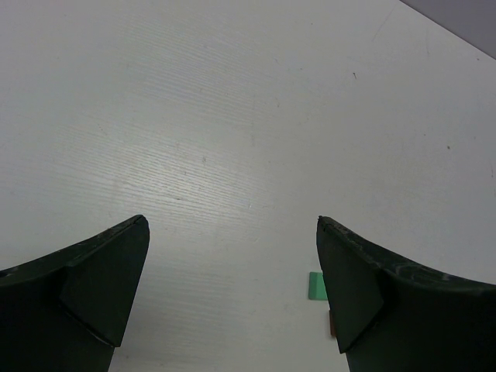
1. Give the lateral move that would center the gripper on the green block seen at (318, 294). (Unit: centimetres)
right by 9.3 cm
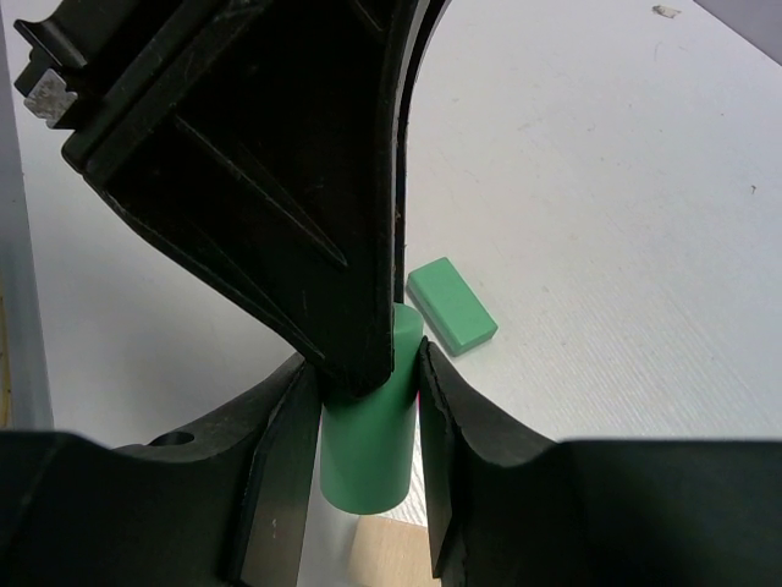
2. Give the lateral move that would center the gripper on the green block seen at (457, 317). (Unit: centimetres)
right by 4.6 cm
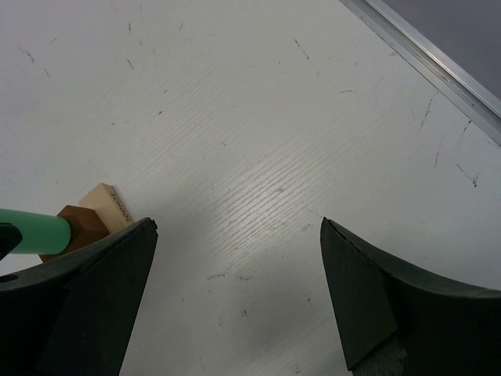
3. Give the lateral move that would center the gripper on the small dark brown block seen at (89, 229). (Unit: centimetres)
left by 12.2 cm
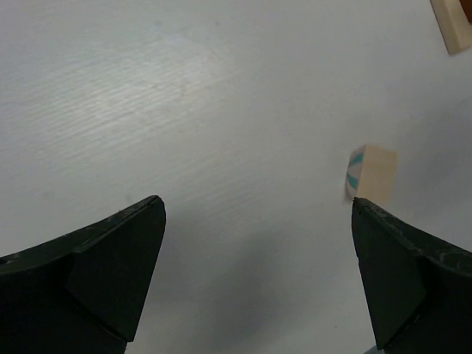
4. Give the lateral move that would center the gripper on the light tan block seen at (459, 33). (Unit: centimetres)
right by 17.1 cm
